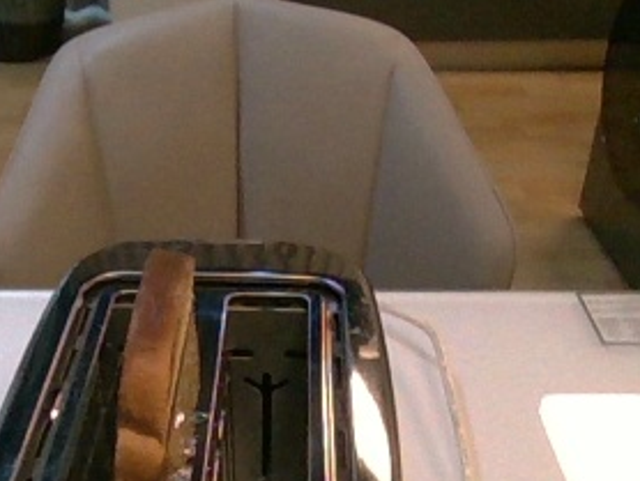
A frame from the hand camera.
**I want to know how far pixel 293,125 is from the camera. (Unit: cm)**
Looks like 92.4 cm.

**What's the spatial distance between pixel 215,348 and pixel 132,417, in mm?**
It's about 82 mm.

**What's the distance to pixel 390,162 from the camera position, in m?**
That's 0.916 m.

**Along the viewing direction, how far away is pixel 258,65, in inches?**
Maybe 36.4 in.

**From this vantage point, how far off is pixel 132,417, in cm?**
About 32.3 cm from the camera.

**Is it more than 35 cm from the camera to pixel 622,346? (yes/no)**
yes

